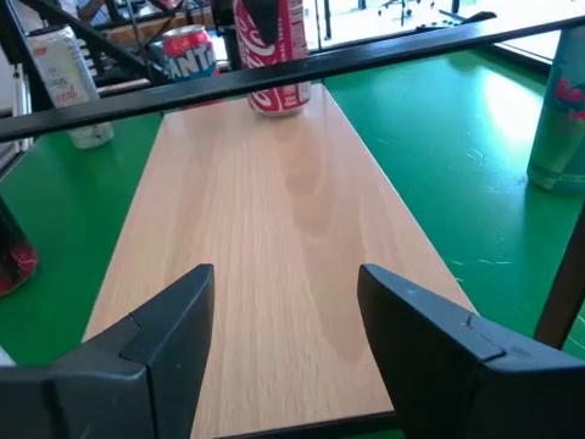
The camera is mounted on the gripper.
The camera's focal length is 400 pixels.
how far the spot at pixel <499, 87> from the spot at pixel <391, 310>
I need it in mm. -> They're about 541 millimeters apart.
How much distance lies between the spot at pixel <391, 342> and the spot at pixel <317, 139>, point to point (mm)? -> I get 290 millimeters.
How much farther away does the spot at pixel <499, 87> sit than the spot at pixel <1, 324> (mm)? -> Depth difference is 251 millimeters.
